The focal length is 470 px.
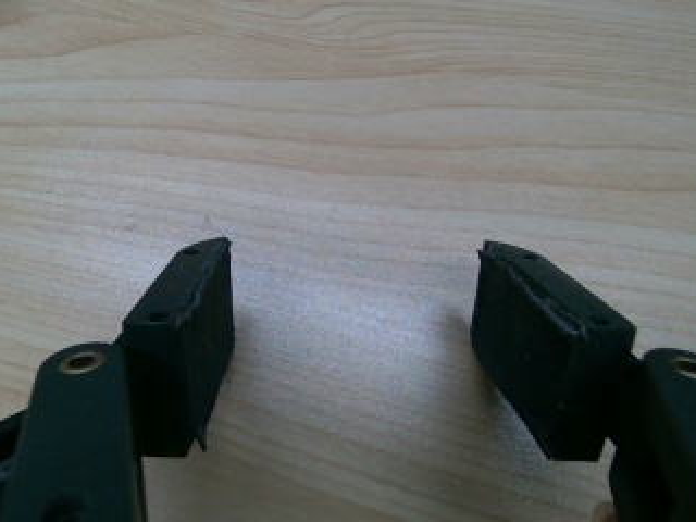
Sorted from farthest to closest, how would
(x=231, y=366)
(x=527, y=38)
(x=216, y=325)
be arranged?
(x=527, y=38) → (x=231, y=366) → (x=216, y=325)

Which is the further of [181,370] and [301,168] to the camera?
[301,168]

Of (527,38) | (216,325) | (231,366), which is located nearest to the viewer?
(216,325)

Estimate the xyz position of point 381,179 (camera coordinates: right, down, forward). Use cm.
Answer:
(0.9, -2.2, 13.0)

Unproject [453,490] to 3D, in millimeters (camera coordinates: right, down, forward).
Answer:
(20, 45, 94)

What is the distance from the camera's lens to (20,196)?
0.120 metres

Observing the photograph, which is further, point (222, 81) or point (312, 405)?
point (222, 81)

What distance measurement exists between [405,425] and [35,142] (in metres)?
0.126

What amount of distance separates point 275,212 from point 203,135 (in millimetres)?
35

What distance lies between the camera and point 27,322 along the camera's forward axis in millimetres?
103

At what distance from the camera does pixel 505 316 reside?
0.274 feet

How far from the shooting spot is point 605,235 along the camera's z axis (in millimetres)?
126

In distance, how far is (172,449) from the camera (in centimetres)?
6.8

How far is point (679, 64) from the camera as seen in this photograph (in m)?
0.162

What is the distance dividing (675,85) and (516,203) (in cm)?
7.6

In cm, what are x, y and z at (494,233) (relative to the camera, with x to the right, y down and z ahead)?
(3.7, -0.7, 12.4)

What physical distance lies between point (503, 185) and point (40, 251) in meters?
0.122

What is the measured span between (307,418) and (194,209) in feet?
0.199

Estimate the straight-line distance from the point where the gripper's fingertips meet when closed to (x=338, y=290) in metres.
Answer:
0.003

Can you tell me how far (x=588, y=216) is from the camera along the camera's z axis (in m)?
0.129

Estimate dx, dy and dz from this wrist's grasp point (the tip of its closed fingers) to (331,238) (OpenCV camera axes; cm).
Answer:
(-0.5, -1.2, 0.7)

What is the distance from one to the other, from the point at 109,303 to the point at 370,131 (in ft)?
0.278

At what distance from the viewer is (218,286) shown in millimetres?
83

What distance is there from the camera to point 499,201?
0.423 ft

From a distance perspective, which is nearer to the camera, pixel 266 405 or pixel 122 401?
pixel 122 401

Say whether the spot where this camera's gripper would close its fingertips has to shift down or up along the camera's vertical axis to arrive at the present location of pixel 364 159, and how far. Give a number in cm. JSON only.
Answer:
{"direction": "up", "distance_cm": 3.5}

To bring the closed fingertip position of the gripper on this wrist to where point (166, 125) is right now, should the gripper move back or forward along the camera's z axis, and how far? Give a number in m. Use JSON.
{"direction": "forward", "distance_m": 0.023}
